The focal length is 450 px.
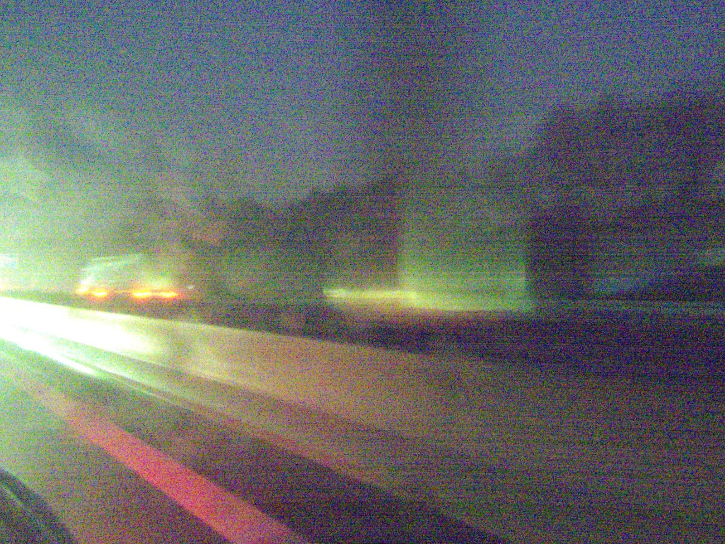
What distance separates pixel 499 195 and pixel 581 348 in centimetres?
3013

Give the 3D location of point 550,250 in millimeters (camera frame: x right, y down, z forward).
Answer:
(11735, -1279, 27701)

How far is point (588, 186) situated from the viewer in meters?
28.0

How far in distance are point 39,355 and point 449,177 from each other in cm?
951

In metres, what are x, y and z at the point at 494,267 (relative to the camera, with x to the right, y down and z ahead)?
(8.66, -0.29, 29.21)

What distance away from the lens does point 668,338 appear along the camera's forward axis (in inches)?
156

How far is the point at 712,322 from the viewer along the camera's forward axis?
3.74 meters

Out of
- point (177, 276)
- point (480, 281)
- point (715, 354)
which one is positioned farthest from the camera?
point (177, 276)

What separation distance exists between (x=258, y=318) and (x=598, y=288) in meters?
23.7

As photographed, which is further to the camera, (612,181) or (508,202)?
(508,202)

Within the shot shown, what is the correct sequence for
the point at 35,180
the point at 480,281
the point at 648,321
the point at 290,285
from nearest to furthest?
the point at 35,180 < the point at 648,321 < the point at 480,281 < the point at 290,285

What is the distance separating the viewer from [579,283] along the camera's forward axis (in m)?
26.8

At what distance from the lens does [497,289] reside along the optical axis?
29.2m

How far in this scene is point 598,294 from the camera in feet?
85.6

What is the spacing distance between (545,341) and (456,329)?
1.19 m

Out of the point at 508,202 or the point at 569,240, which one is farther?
the point at 508,202

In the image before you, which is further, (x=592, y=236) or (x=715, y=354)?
(x=592, y=236)

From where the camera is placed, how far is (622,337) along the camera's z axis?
4.23 meters

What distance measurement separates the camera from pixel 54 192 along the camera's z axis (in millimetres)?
1070

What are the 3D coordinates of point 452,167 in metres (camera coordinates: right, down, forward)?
(0.88, -0.98, 4.35)

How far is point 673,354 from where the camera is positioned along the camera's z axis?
12.7ft

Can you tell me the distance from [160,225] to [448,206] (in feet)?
9.83

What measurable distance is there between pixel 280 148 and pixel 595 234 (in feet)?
92.9
